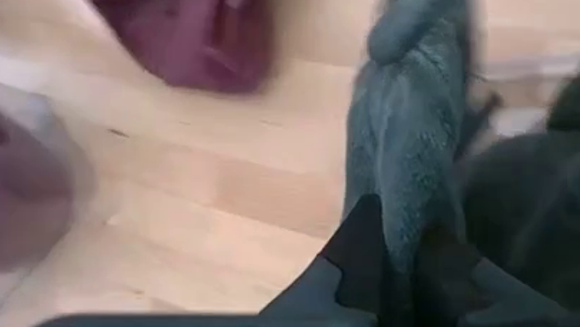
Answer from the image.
i need the depth for point (x=36, y=220)
[inches] Approximately 18.4 in.
Work out whether point (x=23, y=273) or point (x=215, y=149) is the more distant one. Probably point (x=23, y=273).
Work out how far point (x=92, y=81) is from the camera's viewpoint. [inches] About 19.6 in.
the depth at point (x=58, y=283) in inches? I'd estimate 20.2 in.
Has point (x=202, y=16) got more than 40 in of space between it and the camera? True or false? false
Distance of point (x=23, y=273) relative to point (x=92, y=81) in inches? Just about 8.5 in.
How far is point (x=58, y=283) from point (x=215, y=149) in inches? It's about 9.1 in.
If I'm looking through this camera, how far away is point (x=325, y=48) in inches? Maybe 15.2 in.
